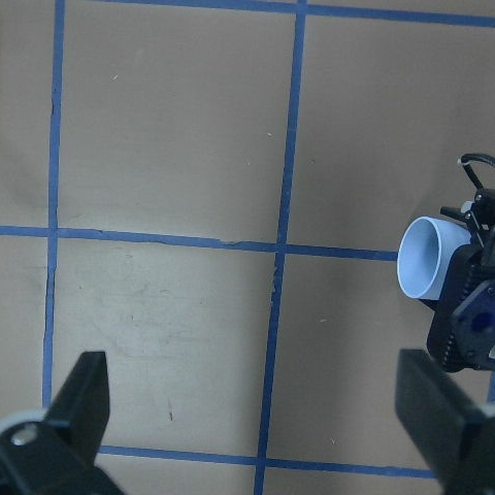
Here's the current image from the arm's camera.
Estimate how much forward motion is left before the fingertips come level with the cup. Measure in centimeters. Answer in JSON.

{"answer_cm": 31.8}

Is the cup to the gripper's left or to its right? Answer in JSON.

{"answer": "right"}

